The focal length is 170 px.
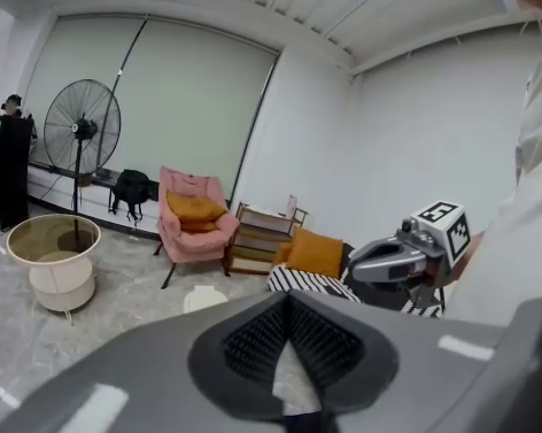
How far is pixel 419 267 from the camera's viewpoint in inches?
7.51

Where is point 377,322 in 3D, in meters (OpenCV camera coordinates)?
(0.045, 0.047, 0.061)

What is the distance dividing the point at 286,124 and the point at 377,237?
1510 mm

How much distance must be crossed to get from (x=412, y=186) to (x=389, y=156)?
391 mm

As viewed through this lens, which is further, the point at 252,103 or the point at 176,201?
the point at 252,103

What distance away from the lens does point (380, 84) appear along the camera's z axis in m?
1.46

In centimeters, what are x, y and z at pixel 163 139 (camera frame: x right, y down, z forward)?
(-122.8, -86.0, 169.1)

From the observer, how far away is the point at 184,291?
1.29 metres

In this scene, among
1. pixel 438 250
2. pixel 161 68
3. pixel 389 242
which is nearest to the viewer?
pixel 438 250

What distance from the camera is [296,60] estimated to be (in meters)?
1.62

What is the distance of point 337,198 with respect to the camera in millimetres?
1872

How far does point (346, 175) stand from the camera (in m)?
1.81

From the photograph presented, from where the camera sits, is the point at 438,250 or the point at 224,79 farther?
the point at 224,79

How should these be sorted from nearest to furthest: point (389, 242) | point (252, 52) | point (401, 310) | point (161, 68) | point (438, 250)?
point (438, 250) < point (389, 242) < point (401, 310) < point (161, 68) < point (252, 52)

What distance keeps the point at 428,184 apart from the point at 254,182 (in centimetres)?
162.8

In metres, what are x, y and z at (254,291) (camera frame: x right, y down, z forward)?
(-0.161, 0.711, 1.578)

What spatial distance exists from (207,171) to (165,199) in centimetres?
71.7

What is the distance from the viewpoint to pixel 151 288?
3.821 feet

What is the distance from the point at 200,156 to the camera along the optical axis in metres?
1.86

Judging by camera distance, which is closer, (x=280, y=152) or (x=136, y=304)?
(x=136, y=304)

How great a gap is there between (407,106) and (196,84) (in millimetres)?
2216

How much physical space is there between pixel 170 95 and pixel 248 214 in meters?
1.65

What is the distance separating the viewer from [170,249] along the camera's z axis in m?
1.28
